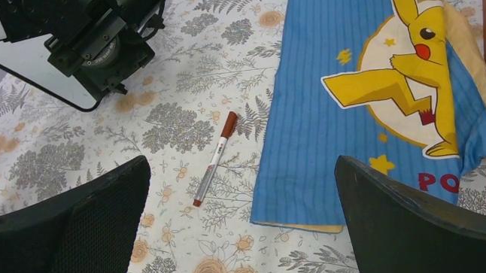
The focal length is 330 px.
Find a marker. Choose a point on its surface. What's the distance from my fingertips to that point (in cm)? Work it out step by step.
Where the fingertips would meet: at (243, 163), depth: about 14.9 cm
Marker: at (232, 119), depth: about 46.4 cm
Ahead = object depth - fingertip depth = 46.4 - 14.9 = 31.5 cm
Right of the fingertips: about -1.8 cm
Down from the fingertips: about -2.4 cm
Total distance = sqrt(ahead^2 + right^2 + down^2) = sqrt(31.5^2 + (-1.8)^2 + (-2.4)^2) = 31.6 cm
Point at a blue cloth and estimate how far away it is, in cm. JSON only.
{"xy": [338, 10], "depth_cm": 50.7}
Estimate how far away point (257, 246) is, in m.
0.37
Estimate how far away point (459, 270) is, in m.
0.07
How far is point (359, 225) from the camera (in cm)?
12.1
